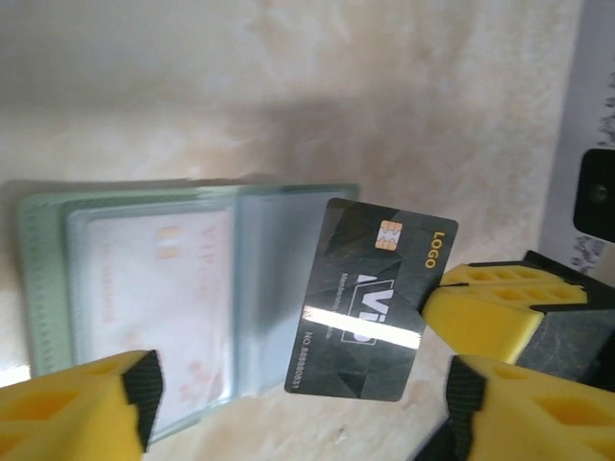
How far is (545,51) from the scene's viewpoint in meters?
0.409

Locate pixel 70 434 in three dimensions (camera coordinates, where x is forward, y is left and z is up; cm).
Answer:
(6.2, 3.8, -3.4)

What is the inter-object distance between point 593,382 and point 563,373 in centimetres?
1.9

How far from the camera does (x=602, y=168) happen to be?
17.2 centimetres

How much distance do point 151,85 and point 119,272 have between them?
6.4cm

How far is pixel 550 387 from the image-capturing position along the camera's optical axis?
72 mm

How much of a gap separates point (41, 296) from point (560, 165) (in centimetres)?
65.5

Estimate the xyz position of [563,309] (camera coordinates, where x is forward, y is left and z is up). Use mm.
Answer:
(138, -97, -28)

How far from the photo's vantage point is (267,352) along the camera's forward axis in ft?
0.609

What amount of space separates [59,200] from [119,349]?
0.055 metres

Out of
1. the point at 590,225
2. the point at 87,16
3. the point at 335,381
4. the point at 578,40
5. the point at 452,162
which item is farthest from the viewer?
the point at 578,40

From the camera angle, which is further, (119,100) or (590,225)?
(590,225)

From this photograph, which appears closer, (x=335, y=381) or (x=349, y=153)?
(x=335, y=381)

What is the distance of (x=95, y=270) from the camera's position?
0.398 feet

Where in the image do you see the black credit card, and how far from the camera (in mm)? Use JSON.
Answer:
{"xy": [374, 306], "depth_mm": 152}

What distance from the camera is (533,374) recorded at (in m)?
0.078

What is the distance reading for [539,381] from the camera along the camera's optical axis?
7.4 centimetres

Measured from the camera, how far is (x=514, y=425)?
6.9 cm
